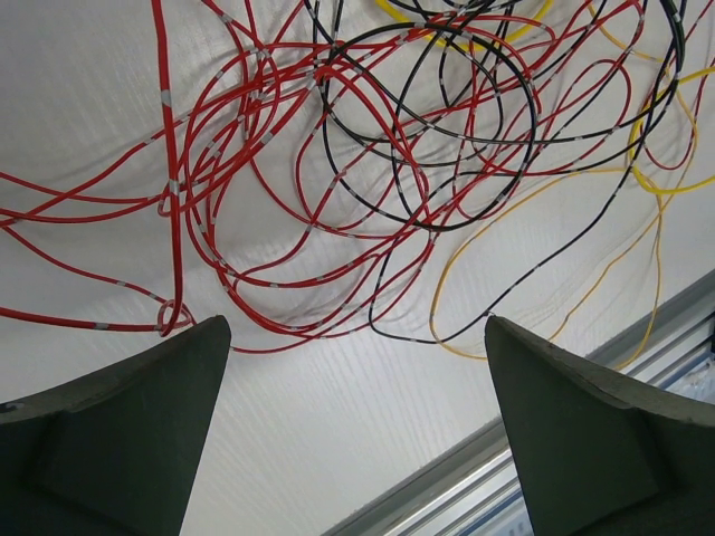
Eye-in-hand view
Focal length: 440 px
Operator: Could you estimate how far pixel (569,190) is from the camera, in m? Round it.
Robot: 0.24 m
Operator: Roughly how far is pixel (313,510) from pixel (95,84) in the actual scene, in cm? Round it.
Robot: 24 cm
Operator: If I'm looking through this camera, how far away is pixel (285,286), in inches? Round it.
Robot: 8 in
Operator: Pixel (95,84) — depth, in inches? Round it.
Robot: 5 in
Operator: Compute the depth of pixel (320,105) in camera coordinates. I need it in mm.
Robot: 168 mm
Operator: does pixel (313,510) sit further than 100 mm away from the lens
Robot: yep
